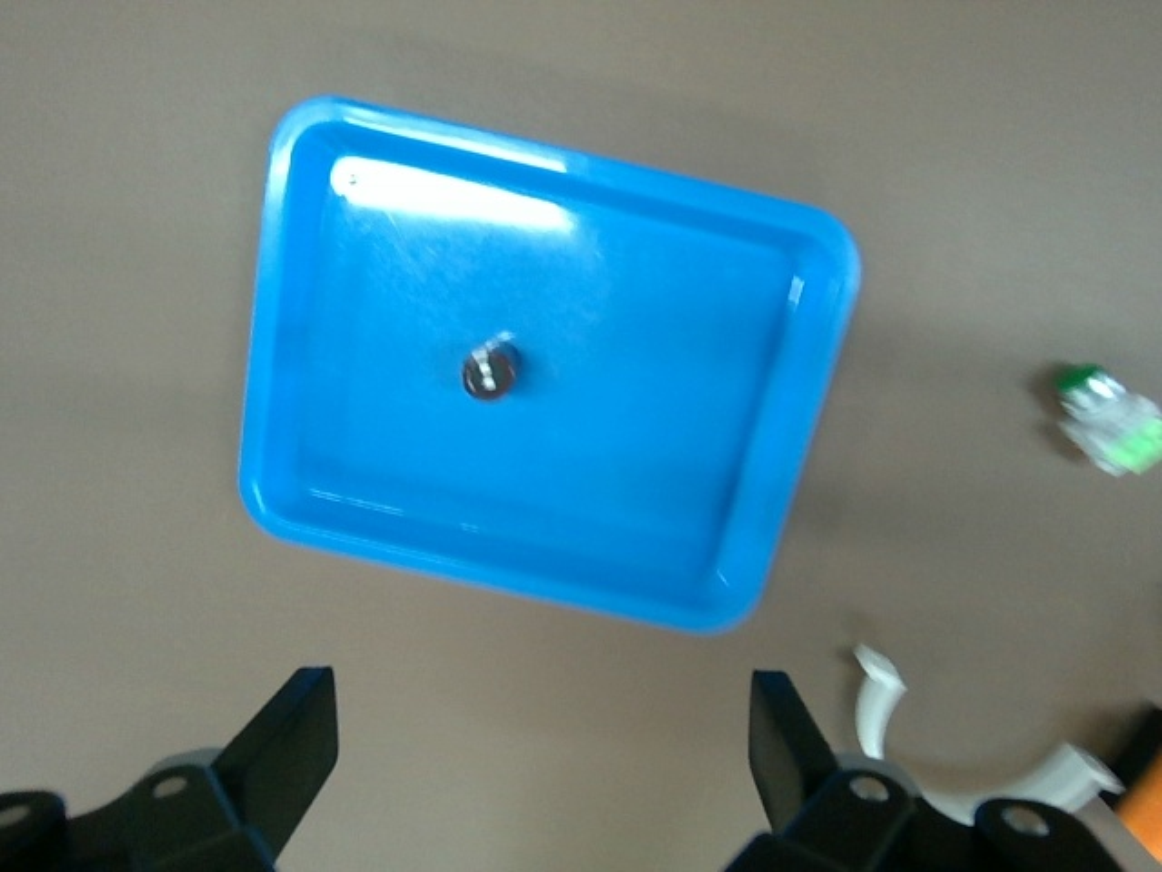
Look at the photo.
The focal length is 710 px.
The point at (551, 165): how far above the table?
It's 0.030 m up.
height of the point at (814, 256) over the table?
It's 0.018 m up.
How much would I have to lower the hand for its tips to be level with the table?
I'd estimate 0.293 m.
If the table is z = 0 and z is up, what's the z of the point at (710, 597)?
Its height is 0.018 m.
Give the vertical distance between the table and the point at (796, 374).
It's 0.018 m up.
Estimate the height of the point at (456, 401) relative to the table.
Its height is 0.000 m.
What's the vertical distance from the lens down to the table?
It's 0.435 m up.
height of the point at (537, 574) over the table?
Its height is 0.024 m.
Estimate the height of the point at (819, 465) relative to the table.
It's 0.000 m up.
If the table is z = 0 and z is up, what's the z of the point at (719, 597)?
Its height is 0.020 m.
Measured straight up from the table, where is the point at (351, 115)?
Its height is 0.030 m.
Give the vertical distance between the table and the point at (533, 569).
Its height is 0.021 m.
